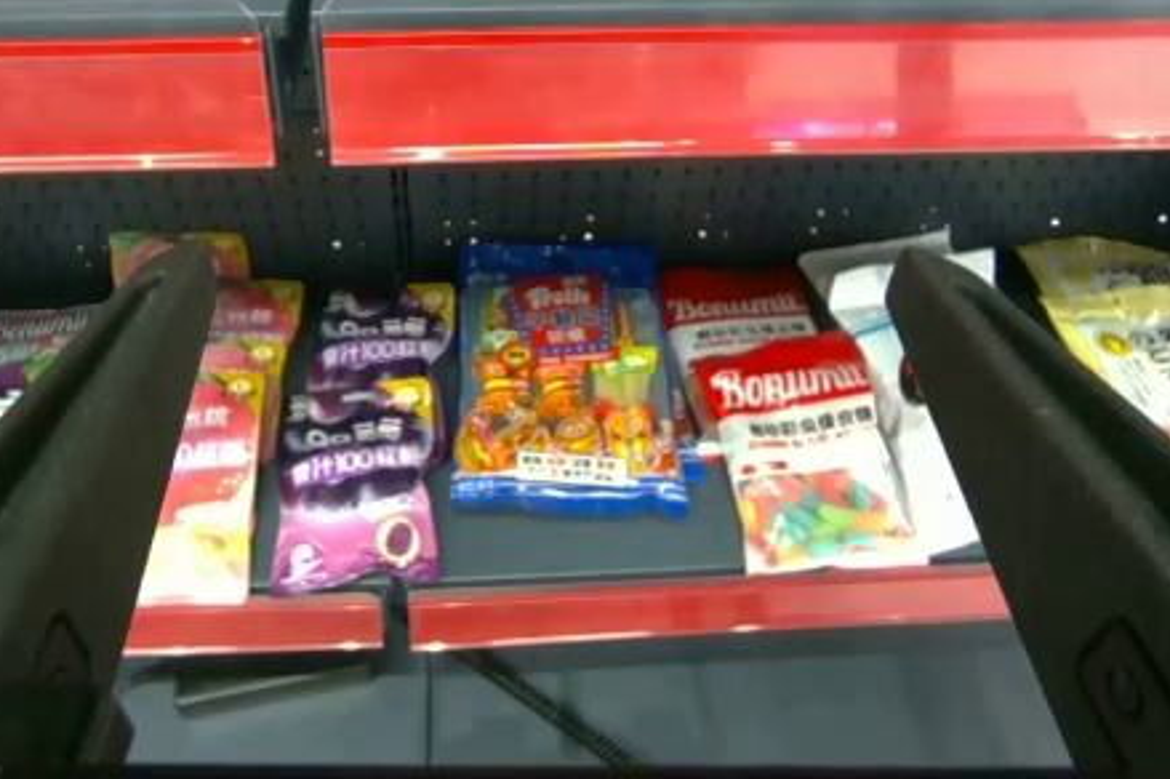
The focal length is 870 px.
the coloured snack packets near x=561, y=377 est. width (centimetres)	15
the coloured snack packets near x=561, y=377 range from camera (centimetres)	62
